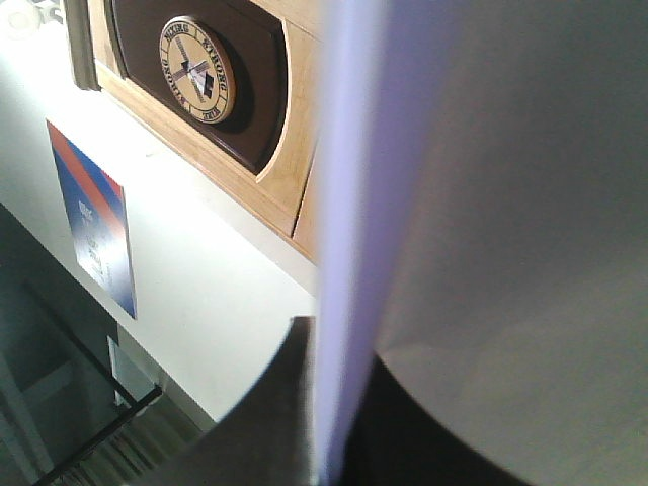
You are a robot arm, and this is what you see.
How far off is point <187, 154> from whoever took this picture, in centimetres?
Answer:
Around 95.4cm.
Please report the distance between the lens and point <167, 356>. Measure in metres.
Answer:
About 1.556m.
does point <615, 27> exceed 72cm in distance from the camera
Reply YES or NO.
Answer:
NO
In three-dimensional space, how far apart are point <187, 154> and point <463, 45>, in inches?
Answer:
I'd say 27.9in.
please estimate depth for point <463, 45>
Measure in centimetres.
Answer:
Approximately 33.7cm.
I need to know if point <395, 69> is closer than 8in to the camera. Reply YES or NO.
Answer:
YES
